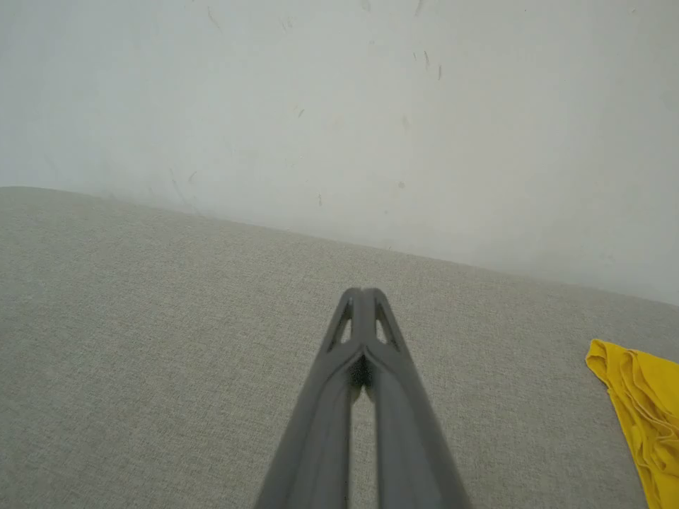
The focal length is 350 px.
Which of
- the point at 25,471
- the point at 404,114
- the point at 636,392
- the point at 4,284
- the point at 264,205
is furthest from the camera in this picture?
the point at 264,205

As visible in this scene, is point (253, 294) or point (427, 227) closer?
point (253, 294)

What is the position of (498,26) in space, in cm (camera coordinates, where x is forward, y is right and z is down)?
(36.7, 17.5, -25.2)

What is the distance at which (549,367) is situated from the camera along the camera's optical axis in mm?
278

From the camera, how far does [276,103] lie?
495mm

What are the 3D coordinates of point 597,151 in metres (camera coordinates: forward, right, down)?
(0.405, 0.318, -0.128)

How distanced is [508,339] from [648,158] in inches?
12.26

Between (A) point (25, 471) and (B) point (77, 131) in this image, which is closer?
(A) point (25, 471)

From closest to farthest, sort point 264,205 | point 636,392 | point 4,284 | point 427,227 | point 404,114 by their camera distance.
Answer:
1. point 636,392
2. point 4,284
3. point 404,114
4. point 427,227
5. point 264,205

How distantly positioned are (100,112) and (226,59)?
0.27 m

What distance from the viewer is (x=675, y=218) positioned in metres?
0.42

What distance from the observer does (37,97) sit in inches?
24.19

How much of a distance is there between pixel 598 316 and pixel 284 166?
18.01 inches

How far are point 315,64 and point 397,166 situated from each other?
0.17m

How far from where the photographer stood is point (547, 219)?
0.47 m

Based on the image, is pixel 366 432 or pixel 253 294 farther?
pixel 253 294

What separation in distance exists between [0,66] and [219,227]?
52.9cm

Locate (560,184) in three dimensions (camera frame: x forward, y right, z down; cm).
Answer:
(44.0, 29.2, -9.2)

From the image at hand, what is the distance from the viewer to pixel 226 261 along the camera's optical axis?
14.85 inches

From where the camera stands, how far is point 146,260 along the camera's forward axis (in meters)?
0.37

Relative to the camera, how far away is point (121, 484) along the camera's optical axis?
19.5cm

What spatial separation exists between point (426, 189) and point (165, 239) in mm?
345

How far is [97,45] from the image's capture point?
52.5 centimetres
